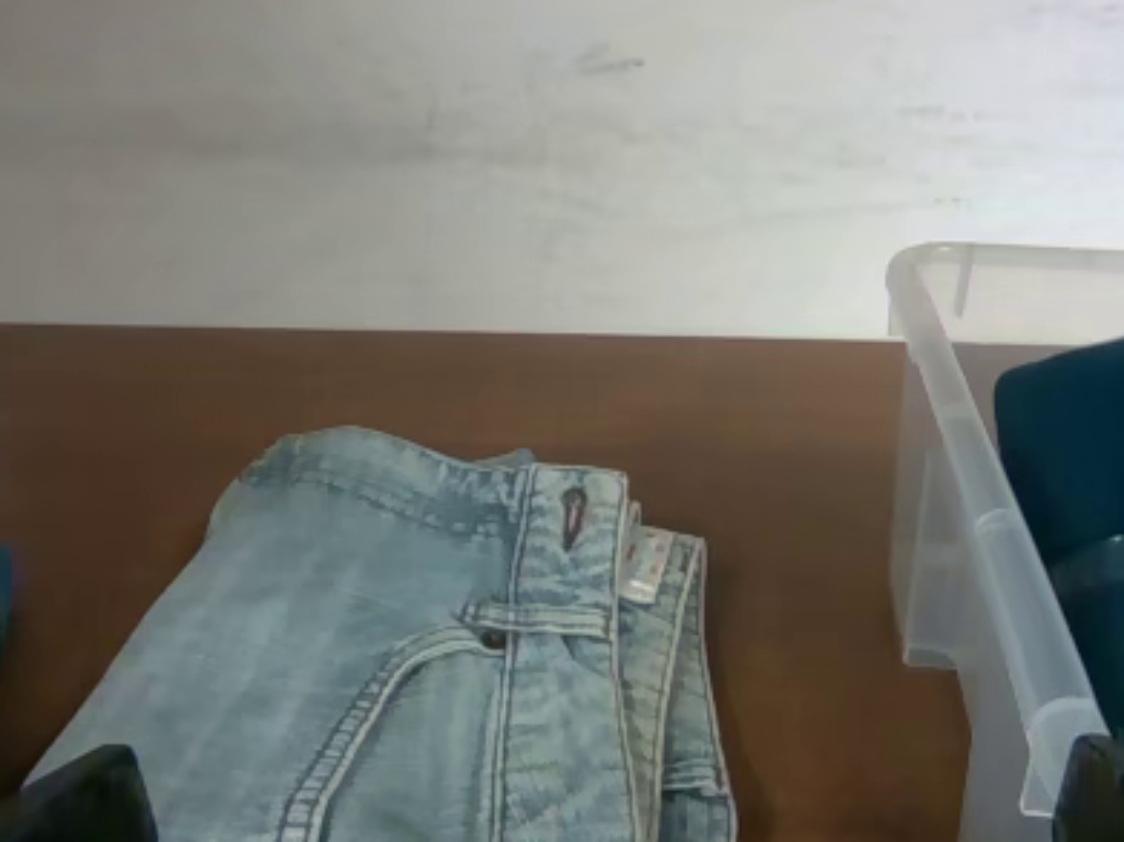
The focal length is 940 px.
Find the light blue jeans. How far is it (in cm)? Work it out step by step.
Pixel: (395, 694)
Opposite edges: (87, 701), (711, 701)
Size in pixels = 711 - 87 = 624 px
Physical size ≈ 19.7 cm
Distance = focal length * physical size / size in pixels = 940 * 19.7 / 624 = 29.7 cm
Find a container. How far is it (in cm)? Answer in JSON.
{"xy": [996, 303], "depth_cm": 35.8}
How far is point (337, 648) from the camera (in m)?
0.31
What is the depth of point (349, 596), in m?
0.33
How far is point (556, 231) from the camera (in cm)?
60.4
